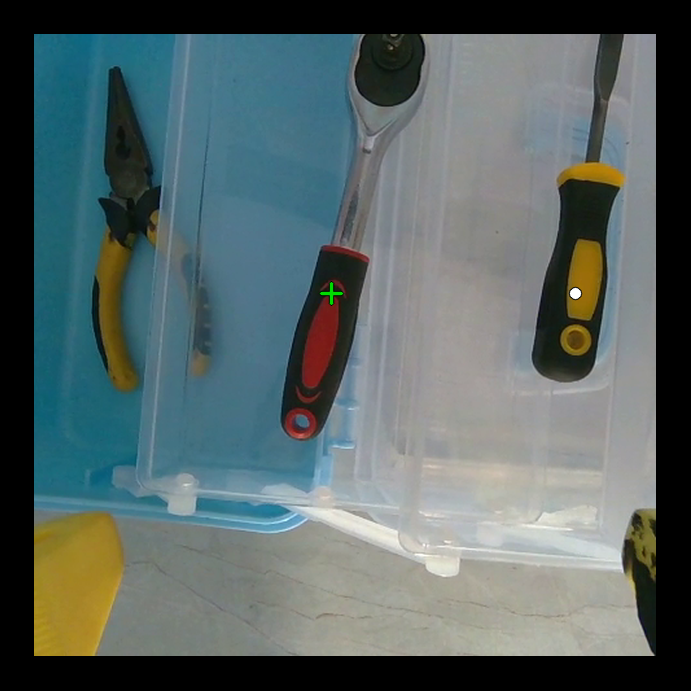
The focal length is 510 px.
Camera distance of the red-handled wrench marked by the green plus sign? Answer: 0.170 m
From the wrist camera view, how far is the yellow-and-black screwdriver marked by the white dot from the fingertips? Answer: 0.089 m
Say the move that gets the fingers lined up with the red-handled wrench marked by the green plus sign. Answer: 0.013 m to the left, then 0.013 m up
